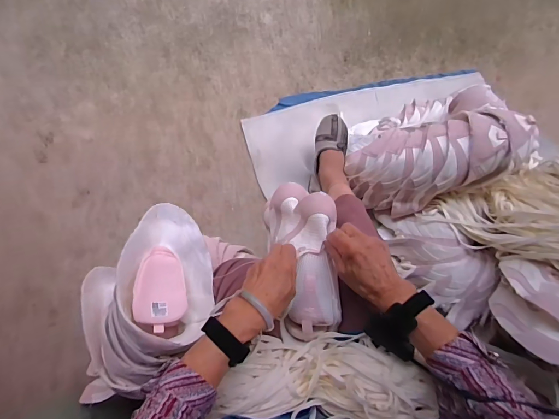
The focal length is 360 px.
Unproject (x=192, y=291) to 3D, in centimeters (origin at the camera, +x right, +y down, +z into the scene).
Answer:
(-15.3, 14.3, 61.4)

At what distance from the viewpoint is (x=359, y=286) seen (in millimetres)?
482

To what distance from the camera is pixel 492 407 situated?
0.381m

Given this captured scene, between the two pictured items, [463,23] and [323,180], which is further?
[463,23]

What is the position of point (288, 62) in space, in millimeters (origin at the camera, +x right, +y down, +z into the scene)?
(27, -487, 1188)

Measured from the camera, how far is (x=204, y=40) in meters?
1.238

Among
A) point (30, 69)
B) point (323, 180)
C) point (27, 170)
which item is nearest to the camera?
point (323, 180)

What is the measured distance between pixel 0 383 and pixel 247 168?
84.1 cm

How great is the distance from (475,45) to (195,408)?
134.7 cm

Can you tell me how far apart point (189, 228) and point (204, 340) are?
0.788 feet

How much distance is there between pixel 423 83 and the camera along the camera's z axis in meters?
1.150

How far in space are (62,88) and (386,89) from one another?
1069mm

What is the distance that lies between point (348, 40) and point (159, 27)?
66.7 cm

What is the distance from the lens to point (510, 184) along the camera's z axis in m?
0.815

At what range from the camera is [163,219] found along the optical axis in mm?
611

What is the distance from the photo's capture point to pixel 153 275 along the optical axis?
1.917 ft

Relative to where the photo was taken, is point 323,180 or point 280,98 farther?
point 280,98

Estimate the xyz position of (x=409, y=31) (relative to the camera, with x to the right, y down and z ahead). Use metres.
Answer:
(0.444, -0.609, 1.244)

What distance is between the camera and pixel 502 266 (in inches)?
28.26

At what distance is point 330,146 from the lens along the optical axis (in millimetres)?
931

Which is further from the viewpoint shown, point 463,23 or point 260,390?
point 463,23

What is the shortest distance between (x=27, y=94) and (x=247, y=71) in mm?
749

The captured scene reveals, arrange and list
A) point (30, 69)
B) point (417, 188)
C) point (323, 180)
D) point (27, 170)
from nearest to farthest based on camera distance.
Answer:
1. point (417, 188)
2. point (323, 180)
3. point (27, 170)
4. point (30, 69)
